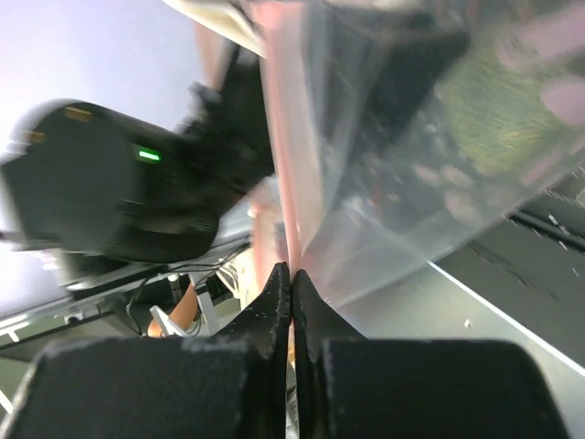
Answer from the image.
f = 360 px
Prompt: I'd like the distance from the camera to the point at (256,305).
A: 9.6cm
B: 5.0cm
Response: A

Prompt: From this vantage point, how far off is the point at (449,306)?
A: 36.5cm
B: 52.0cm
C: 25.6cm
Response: B

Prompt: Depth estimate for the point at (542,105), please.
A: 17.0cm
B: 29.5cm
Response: B

